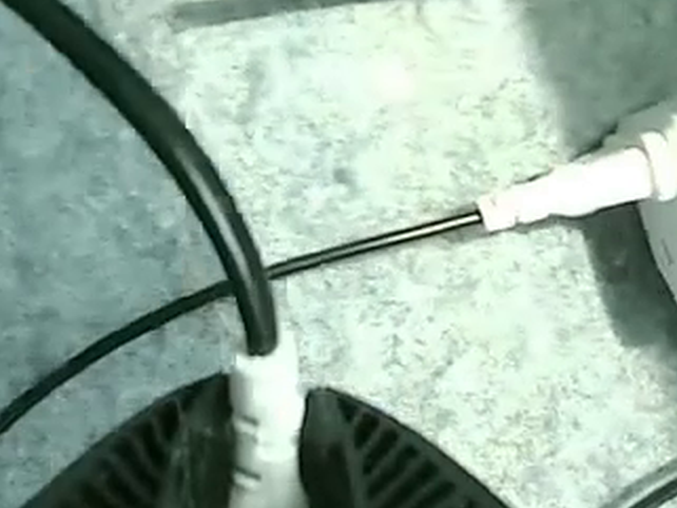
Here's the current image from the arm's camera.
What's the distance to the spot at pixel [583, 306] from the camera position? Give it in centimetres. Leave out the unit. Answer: 21.7
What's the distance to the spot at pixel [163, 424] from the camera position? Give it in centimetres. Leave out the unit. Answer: 11.5
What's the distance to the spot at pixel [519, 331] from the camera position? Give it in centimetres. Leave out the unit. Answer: 21.4
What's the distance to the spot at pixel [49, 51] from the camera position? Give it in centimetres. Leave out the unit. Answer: 18.3
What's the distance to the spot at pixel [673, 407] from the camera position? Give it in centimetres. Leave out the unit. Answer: 22.6
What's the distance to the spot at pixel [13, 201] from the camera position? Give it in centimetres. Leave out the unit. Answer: 18.5
